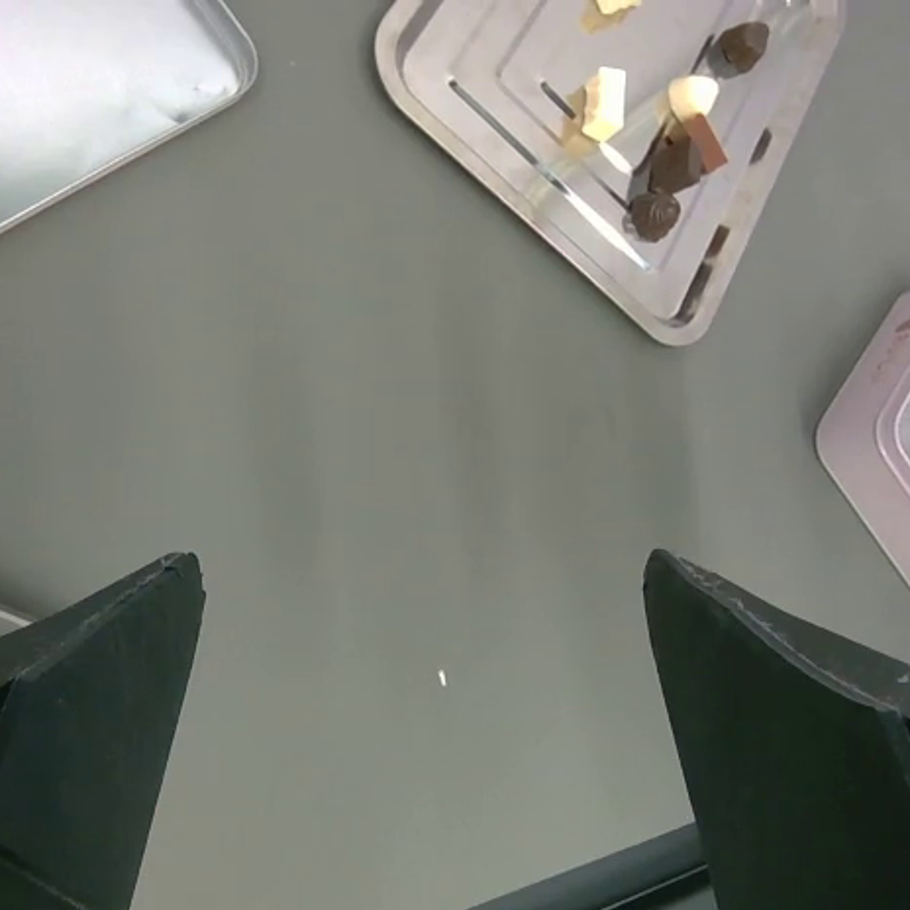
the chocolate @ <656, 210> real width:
3 cm.
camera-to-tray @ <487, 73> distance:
43 cm.
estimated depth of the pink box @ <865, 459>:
50 cm.
